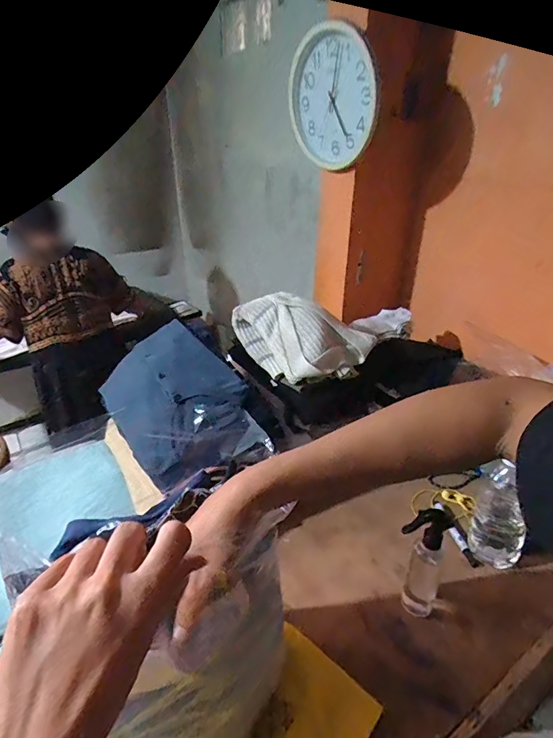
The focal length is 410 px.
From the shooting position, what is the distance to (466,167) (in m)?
1.27

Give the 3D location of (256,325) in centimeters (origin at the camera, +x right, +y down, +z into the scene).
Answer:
(-4.6, -10.0, 92.7)

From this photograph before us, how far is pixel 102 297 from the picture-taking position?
5.732ft

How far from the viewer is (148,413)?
0.75 m

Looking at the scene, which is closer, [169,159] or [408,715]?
[408,715]

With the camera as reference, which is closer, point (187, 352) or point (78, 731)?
point (78, 731)

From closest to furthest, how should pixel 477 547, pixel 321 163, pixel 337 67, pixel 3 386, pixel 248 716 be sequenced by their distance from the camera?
pixel 248 716 → pixel 477 547 → pixel 337 67 → pixel 321 163 → pixel 3 386

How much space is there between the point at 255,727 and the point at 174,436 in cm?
42.3

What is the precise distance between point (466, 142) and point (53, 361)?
64.78 inches

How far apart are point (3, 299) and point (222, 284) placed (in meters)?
1.26

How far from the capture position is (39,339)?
1.57 m

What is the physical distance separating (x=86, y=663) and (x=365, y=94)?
48.03 inches

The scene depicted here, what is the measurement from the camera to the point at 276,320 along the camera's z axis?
907 mm

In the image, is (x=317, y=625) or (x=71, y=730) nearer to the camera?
(x=71, y=730)

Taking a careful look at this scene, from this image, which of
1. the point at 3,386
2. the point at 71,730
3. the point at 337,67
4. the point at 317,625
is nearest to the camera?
the point at 71,730

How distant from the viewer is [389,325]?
1.12 metres

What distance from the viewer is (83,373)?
5.648 ft

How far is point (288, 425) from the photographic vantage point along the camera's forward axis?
0.87m

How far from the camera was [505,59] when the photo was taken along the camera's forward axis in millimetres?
1019

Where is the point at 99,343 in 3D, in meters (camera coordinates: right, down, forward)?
(-0.757, -0.110, 1.746)

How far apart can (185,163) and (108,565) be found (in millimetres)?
2658

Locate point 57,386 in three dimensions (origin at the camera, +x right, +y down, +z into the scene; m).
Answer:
(-0.894, 0.072, 1.664)

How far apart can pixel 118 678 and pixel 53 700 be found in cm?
2.8
